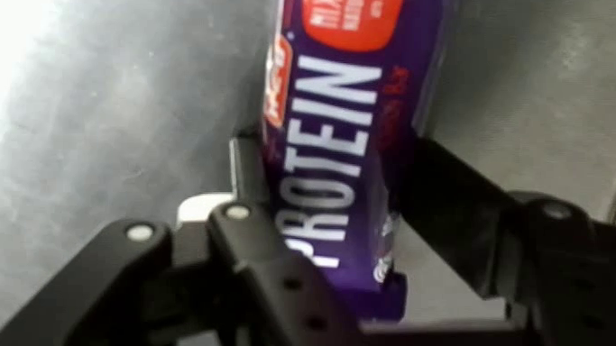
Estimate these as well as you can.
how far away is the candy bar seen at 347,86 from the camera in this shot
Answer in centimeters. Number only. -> 14
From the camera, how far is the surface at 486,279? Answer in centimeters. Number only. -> 14
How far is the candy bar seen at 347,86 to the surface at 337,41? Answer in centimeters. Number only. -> 1
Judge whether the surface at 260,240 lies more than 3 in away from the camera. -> yes
